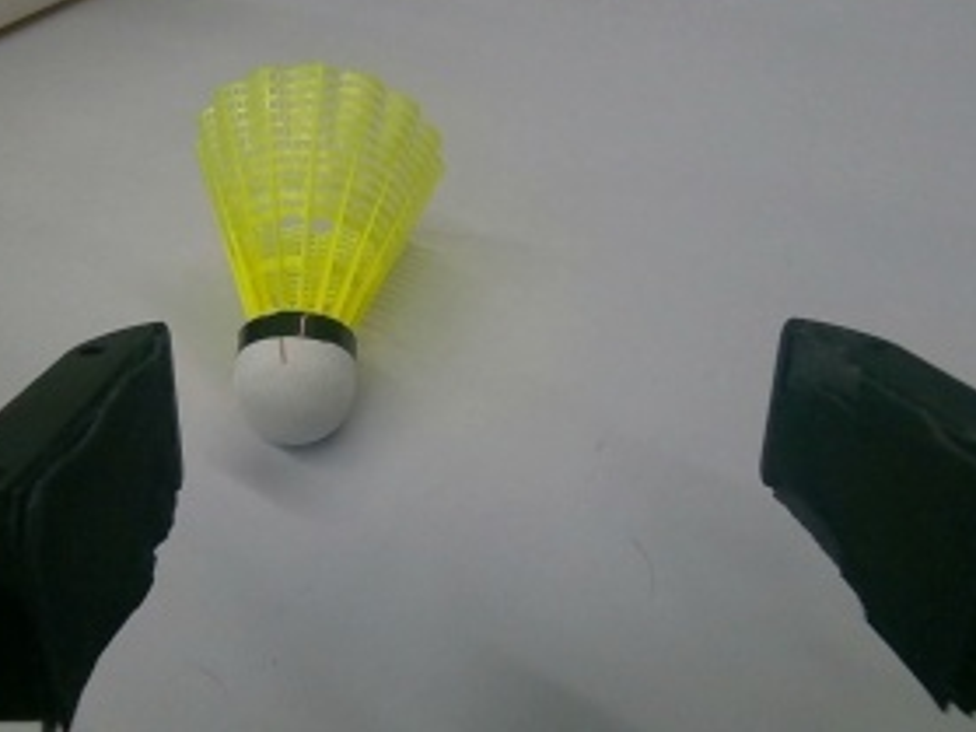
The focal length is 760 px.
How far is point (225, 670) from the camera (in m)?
0.137
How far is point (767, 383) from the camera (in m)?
0.172
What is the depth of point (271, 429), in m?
0.162
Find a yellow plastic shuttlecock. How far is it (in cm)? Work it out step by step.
Location: (320, 145)
Endpoints: (305, 65), (356, 383)
Apparent size = sqrt((356 - 305)^2 + (383 - 65)^2) = 322 px
Actual size: about 7.4 cm
Depth = focal length * actual size / apparent size = 760 * 7.4 / 322 = 17.5 cm
